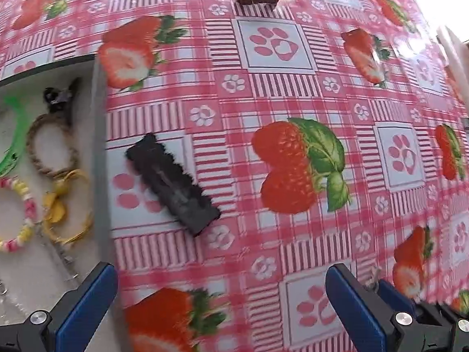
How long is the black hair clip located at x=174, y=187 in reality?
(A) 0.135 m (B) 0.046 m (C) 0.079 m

C

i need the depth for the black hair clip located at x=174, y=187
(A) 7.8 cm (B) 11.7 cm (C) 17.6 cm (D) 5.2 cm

C

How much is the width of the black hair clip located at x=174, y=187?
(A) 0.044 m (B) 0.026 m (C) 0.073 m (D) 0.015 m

B

